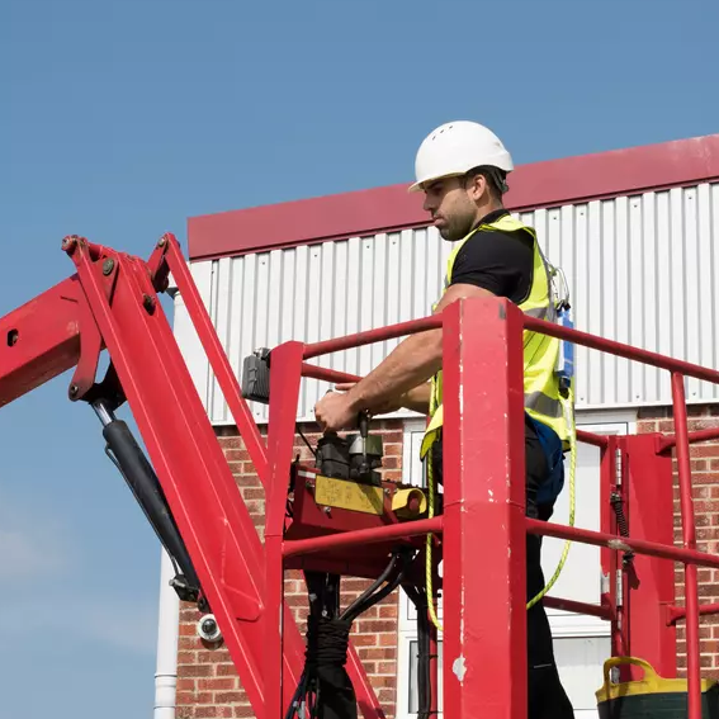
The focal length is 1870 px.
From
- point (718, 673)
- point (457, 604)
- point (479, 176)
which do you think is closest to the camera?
point (457, 604)

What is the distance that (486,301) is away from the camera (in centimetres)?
609

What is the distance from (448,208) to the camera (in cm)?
685

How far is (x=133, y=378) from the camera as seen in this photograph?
8.03 meters

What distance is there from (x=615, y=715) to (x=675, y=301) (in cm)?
575

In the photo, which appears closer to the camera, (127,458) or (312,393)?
(127,458)

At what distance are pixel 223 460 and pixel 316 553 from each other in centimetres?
129

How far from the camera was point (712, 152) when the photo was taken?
1227 centimetres

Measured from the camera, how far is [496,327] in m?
6.05

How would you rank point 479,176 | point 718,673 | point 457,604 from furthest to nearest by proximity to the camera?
point 718,673 → point 479,176 → point 457,604

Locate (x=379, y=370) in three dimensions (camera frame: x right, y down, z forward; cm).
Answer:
(7, 4, 640)

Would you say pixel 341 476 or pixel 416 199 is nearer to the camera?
pixel 341 476

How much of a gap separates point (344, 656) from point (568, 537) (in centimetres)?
126

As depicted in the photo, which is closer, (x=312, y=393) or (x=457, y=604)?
(x=457, y=604)

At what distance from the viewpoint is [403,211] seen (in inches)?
510

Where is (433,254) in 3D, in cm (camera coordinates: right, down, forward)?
(51, -73, 1288)

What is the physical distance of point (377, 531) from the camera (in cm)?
605

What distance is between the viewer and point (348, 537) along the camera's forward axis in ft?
20.1

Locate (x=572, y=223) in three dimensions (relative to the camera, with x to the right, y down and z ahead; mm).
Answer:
(1447, -922, 12627)

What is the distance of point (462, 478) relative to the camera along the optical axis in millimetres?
5858

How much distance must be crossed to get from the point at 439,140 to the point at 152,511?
205cm

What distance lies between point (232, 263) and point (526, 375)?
704cm

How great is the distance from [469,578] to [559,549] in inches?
263
